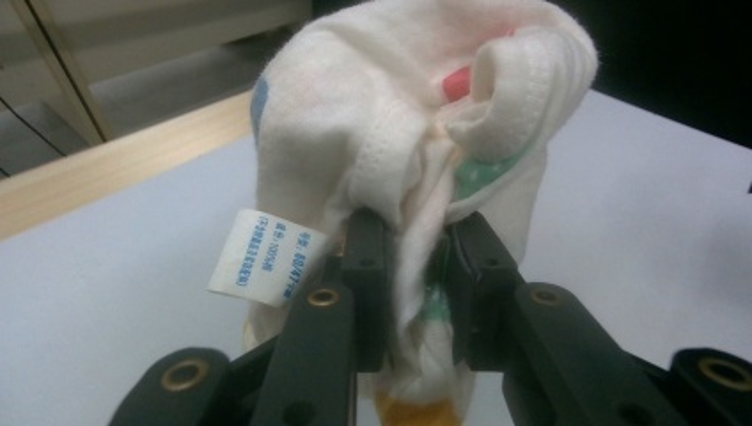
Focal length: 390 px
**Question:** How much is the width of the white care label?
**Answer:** 1.9 centimetres

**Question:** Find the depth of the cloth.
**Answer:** 8.9 centimetres

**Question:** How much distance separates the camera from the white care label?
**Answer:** 9.1 centimetres

